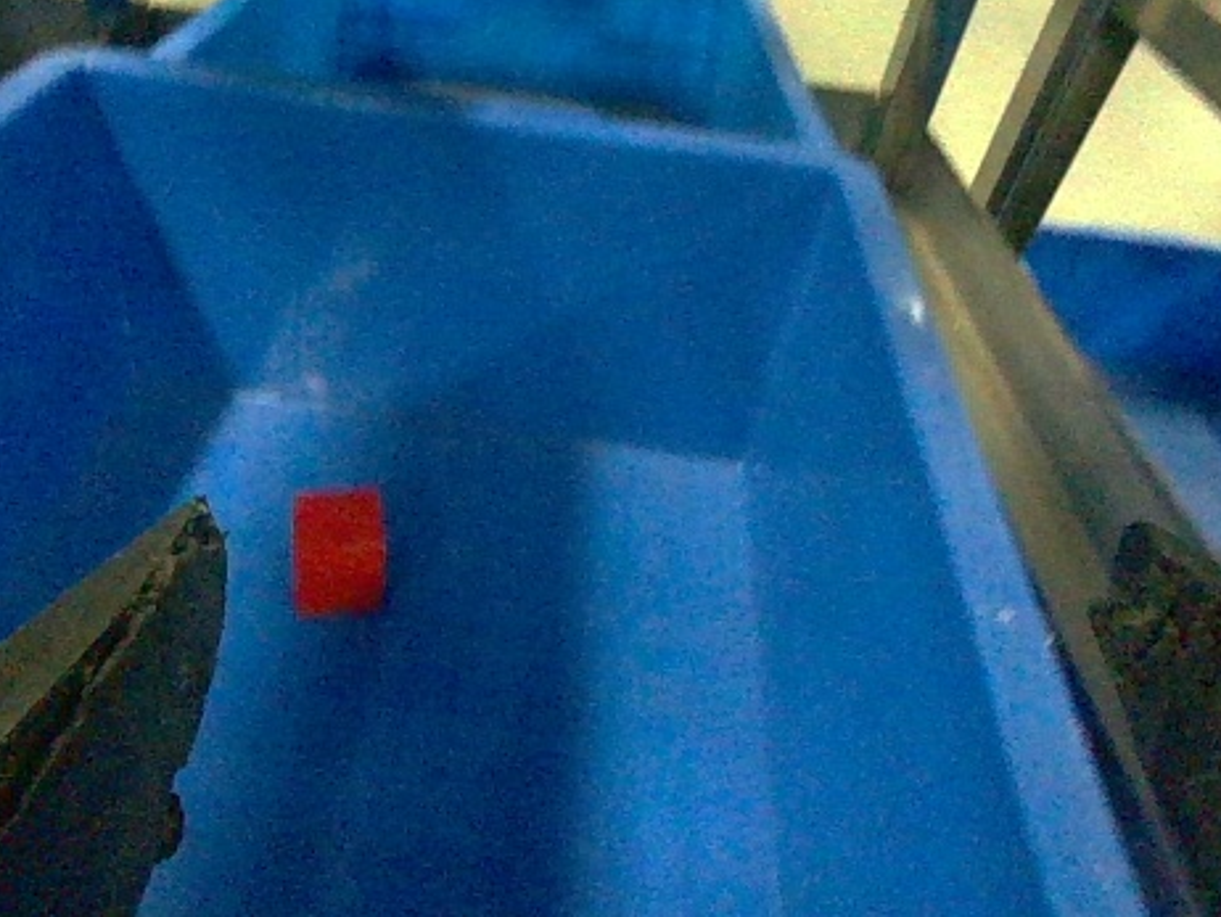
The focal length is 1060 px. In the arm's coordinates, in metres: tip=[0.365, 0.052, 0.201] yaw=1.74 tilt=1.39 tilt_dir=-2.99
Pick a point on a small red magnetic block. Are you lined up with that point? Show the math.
Small red magnetic block: at (339, 521)
Going straight down, the gripper lands: below the picture
Offset right in the picture ≈ -0.084 m
Offset up in the picture ≈ 0.205 m
Picture right, in the arm's axes = (cos(yaw), sin(yaw)) = (cos(1.74), sin(1.74)) = (-0.168, 0.986)
Picture up, in the arm's axes = (-sin(yaw), cos(yaw)) = (-0.986, -0.168)
Move = offset right · picture right + offset up · picture up = -0.084 · (-0.168, 0.986) + 0.205 · (-0.986, -0.168) = (-0.188, -0.117) m
Target = tip + move = (0.365, 0.052) + (-0.188, -0.117) = (0.177, -0.065) m
Length of the move = √((-0.188)² + (-0.117)²) = 0.221 m
Lined up (within 0.02 m)? 0.221 ≥ 0.02, so no
